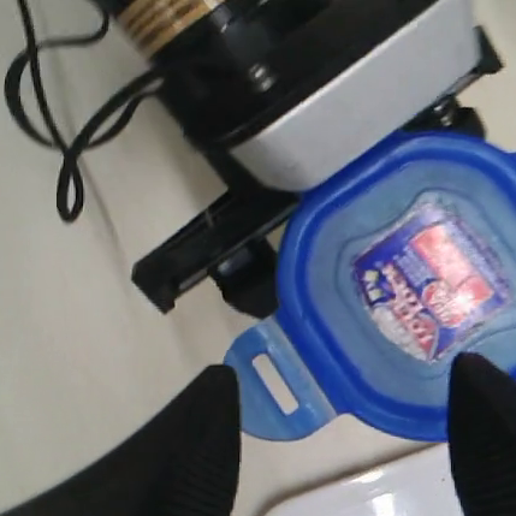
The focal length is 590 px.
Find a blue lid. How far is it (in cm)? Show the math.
Pixel: (445, 247)
Edges: (413, 438), (416, 136)
Size in the image = √((416 - 413)² + (438 - 136)²) = 302 px
Actual size ≈ 8.8 cm
Depth = focal length × actual size / size in the image = 590 × 8.8 / 302 = 17.2 cm
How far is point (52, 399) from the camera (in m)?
0.33
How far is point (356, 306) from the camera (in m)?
0.18
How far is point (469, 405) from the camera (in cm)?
10.4
